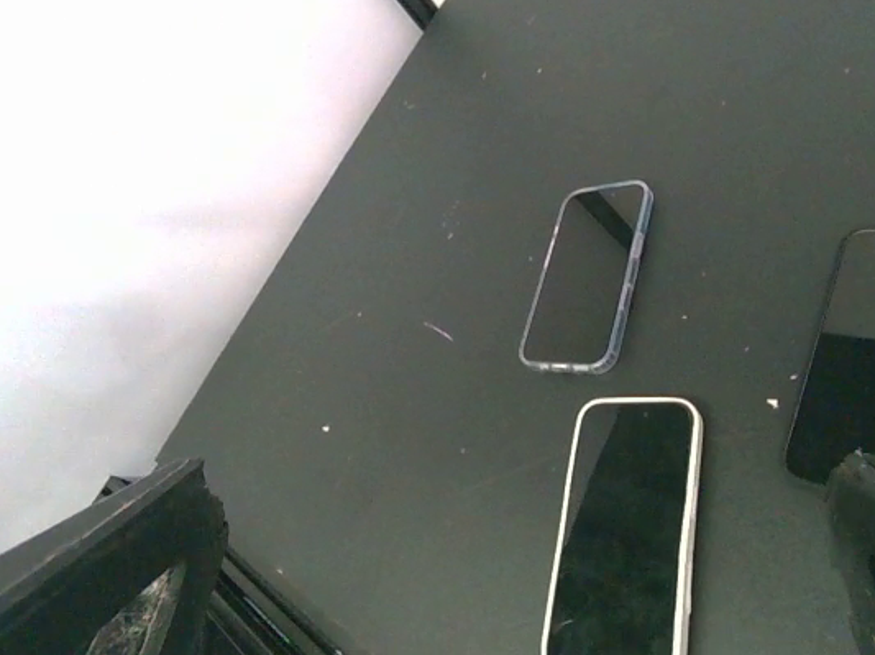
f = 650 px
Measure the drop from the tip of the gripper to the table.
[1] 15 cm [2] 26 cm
2

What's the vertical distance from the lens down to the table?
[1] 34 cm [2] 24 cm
1

